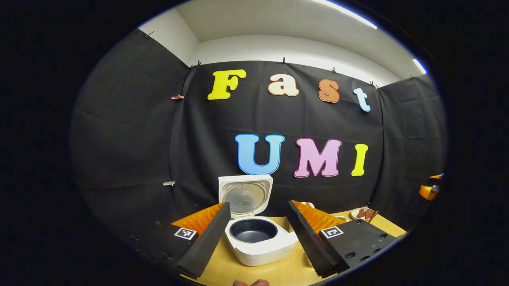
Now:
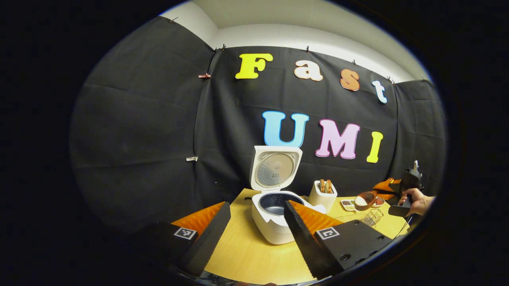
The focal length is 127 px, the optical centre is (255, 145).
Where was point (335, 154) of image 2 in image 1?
[315, 173]
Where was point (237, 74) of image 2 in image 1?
[209, 95]
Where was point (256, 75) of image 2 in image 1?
[228, 95]
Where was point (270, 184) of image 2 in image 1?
[241, 211]
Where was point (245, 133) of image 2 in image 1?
[219, 158]
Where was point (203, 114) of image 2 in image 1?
[177, 138]
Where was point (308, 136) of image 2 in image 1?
[285, 157]
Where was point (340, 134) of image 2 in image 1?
[320, 152]
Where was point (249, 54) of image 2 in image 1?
[222, 71]
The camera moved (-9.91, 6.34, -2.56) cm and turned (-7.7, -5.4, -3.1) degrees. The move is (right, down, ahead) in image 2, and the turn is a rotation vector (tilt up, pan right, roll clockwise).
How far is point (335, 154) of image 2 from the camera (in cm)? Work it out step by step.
Same point in image 1: (315, 173)
Lens distortion: too large to triangulate
Depth by eye ~ 78.5 cm
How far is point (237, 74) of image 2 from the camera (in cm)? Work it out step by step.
Same point in image 1: (209, 95)
Lens distortion: too large to triangulate
Depth by eye ~ 85.4 cm
